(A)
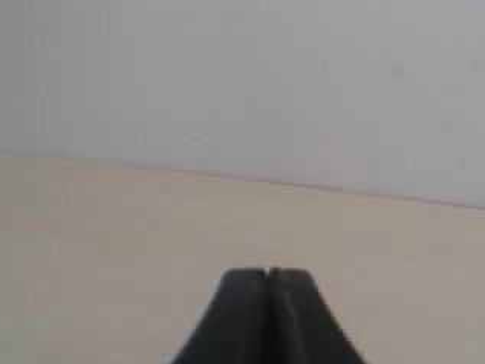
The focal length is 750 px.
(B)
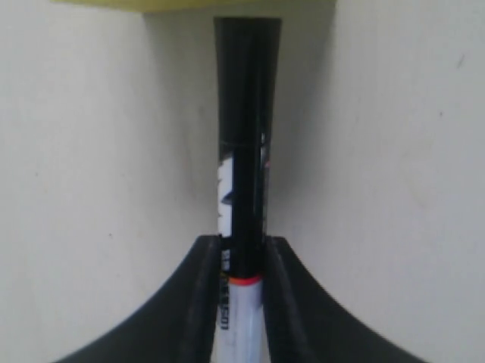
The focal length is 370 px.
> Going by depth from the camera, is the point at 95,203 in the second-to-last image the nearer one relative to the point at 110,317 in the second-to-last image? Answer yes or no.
No
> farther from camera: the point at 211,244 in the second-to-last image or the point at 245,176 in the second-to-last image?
The point at 245,176 in the second-to-last image
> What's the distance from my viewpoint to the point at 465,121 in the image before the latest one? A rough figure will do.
0.67 metres
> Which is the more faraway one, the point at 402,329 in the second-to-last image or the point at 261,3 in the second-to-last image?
The point at 261,3 in the second-to-last image
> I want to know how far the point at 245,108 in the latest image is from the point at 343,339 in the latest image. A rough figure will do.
0.05 metres
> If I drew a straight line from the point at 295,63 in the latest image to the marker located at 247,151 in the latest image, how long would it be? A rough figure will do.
0.04 metres
